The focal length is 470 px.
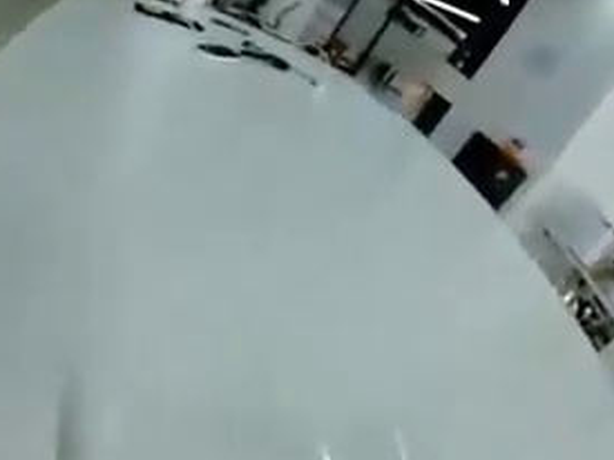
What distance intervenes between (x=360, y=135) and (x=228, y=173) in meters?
0.550

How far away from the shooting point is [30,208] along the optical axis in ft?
0.807

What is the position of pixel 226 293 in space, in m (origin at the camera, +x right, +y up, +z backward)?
(-0.050, -0.040, -0.288)

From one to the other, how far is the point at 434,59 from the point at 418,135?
15.725ft

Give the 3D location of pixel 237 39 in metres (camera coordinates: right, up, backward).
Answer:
(-0.155, 0.506, -1.155)

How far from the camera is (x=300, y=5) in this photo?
19.201ft

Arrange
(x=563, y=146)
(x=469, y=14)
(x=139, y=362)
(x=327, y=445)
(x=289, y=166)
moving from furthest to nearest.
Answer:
(x=469, y=14) → (x=563, y=146) → (x=289, y=166) → (x=327, y=445) → (x=139, y=362)

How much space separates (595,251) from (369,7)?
4.587 metres

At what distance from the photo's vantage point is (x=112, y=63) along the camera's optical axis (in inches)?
20.88

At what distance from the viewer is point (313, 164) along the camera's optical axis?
1.956 ft

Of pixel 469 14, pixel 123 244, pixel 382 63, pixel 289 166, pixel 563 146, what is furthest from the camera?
pixel 382 63

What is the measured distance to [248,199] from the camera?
41.2 centimetres

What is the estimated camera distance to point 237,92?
69.2 centimetres

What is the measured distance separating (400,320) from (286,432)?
0.199 metres

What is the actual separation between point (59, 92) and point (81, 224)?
0.685 ft

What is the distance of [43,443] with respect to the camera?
0.145 m

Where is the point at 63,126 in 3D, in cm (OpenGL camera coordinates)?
(-19.2, 9.4, -34.5)

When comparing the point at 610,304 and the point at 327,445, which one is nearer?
the point at 327,445

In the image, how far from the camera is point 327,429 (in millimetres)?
245

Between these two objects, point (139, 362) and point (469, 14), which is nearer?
point (139, 362)

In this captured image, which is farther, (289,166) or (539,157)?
(539,157)

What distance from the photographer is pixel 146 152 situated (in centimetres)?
37.8

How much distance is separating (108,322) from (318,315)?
15.7 cm
